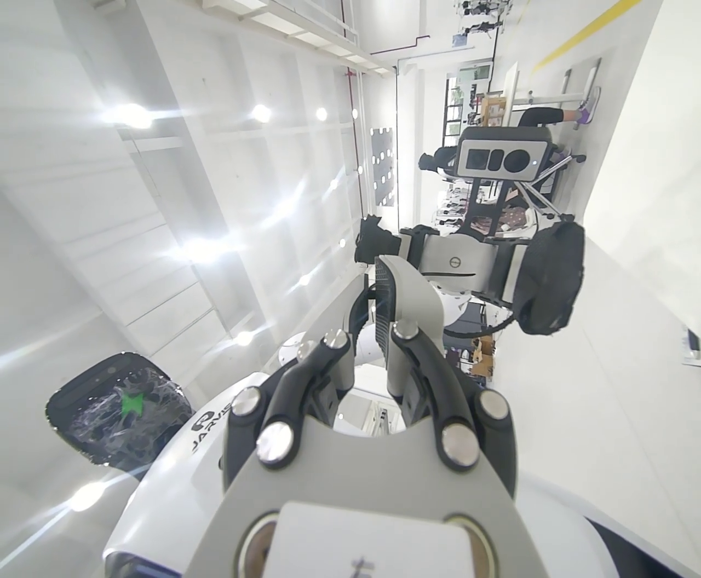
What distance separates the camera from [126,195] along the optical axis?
2517 mm

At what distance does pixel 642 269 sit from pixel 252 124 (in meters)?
4.86

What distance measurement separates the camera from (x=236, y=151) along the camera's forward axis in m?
3.73

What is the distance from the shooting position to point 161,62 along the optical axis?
267.9cm

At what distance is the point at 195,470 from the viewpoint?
0.919ft

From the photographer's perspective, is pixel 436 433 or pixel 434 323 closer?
pixel 436 433

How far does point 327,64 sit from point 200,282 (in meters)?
5.25

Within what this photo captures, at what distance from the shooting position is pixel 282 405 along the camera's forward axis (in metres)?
0.07

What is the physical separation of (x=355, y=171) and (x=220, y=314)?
4933mm

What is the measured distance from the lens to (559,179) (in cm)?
254.1

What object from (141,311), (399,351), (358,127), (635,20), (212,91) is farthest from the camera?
(358,127)

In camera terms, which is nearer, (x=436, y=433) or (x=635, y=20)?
(x=436, y=433)

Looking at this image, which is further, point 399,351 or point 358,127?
point 358,127

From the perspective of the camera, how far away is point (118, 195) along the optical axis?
2.44 meters

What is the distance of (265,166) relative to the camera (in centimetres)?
424.2

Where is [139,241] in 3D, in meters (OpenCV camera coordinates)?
(-2.535, -0.320, 2.666)

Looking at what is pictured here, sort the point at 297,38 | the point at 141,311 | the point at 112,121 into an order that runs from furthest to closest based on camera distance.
the point at 297,38 → the point at 141,311 → the point at 112,121

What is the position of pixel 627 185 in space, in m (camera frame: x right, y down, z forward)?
(0.419, -0.139, 0.399)

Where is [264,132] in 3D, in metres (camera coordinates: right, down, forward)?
(-1.801, -2.321, 4.084)

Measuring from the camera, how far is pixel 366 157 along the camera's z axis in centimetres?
685.9

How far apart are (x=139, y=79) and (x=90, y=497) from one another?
458.6 cm

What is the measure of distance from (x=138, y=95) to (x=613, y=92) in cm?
450.6

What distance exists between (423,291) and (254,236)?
4549 mm
